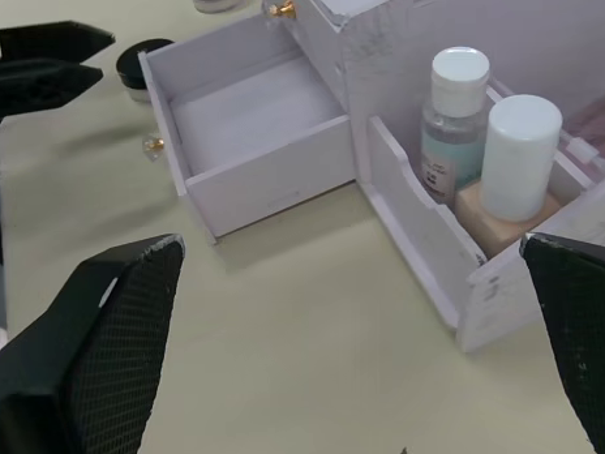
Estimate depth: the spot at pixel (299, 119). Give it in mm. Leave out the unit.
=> 352
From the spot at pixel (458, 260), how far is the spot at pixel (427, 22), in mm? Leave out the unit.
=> 114
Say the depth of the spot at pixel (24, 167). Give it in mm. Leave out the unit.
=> 384
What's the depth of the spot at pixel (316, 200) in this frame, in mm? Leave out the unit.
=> 328
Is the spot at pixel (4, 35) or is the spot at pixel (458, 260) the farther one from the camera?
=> spot at pixel (4, 35)
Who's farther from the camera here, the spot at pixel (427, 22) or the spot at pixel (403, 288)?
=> spot at pixel (403, 288)
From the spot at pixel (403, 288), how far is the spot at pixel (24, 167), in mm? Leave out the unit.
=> 295
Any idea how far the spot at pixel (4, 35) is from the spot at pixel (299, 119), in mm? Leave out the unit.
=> 207
